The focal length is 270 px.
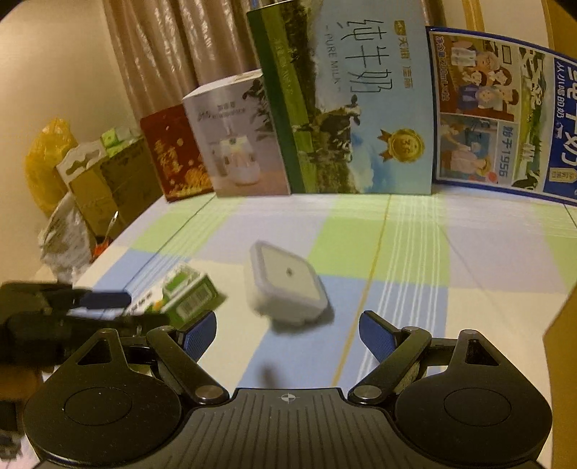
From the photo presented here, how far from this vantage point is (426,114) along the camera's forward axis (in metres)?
0.25

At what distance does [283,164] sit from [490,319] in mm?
310

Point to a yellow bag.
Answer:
[47,158]

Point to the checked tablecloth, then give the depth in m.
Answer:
[414,252], 0.251 m

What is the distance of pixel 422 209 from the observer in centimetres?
30.0

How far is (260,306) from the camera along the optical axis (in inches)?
7.40

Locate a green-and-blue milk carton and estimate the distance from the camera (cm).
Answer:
[346,105], 27.8 cm

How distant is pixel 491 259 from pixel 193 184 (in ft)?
1.48

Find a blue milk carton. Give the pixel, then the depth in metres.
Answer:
(497, 115), 0.233 metres

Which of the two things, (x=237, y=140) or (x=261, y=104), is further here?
(x=237, y=140)

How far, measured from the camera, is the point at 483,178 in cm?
29.5

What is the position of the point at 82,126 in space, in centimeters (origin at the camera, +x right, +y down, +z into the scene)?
(-123.2, -74.1, 115.4)

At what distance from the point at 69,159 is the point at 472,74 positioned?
150.7cm

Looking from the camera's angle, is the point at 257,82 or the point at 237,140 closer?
the point at 257,82

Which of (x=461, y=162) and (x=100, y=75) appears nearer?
(x=461, y=162)

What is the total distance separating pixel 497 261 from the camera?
21.2cm

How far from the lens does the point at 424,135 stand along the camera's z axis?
272 mm

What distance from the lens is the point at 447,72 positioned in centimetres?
23.4

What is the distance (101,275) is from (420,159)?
477mm

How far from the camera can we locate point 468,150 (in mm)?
284

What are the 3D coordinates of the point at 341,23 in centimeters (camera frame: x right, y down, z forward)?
(5.9, -24.2, 21.0)
